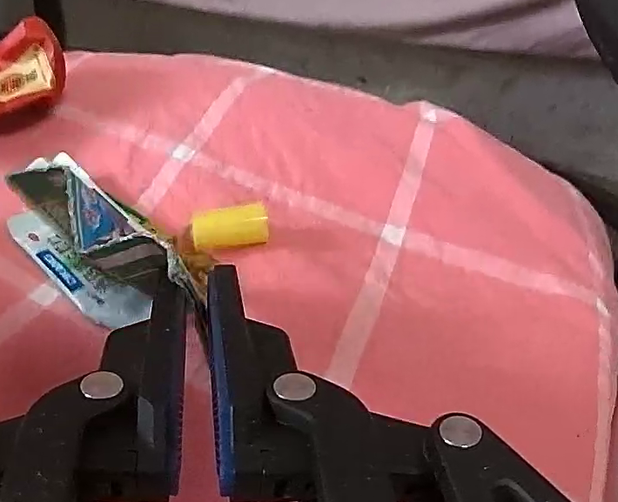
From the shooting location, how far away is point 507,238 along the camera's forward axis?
0.755ft

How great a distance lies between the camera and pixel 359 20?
0.89m

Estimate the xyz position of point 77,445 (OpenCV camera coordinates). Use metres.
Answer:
(-0.031, 0.029, 0.068)

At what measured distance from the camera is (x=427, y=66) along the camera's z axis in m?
1.02

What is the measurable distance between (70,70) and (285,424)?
0.897 ft

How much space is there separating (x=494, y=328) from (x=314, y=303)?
0.07 meters

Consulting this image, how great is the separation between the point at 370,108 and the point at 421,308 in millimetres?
131

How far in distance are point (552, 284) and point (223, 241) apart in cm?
14.1

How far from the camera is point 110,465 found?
0.232ft

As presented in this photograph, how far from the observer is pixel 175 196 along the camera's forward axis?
8.84 inches

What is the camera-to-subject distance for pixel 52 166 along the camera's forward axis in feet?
0.72

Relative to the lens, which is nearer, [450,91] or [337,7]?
[337,7]

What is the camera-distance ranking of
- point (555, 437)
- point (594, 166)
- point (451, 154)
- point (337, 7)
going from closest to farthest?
point (555, 437), point (451, 154), point (337, 7), point (594, 166)

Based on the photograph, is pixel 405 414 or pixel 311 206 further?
pixel 311 206

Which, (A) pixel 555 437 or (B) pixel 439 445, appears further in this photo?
(A) pixel 555 437

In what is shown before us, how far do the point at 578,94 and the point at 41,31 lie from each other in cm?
100.9

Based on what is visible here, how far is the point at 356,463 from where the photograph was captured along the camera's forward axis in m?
0.07

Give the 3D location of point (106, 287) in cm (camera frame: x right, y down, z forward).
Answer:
(-7.0, 1.4, 17.8)

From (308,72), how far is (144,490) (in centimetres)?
110.9

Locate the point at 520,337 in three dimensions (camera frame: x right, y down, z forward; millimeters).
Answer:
(81, 35, 192)

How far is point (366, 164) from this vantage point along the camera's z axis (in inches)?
9.84

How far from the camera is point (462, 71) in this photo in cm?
100.0

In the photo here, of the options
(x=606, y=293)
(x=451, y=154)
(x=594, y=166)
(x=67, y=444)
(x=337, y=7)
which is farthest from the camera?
(x=594, y=166)
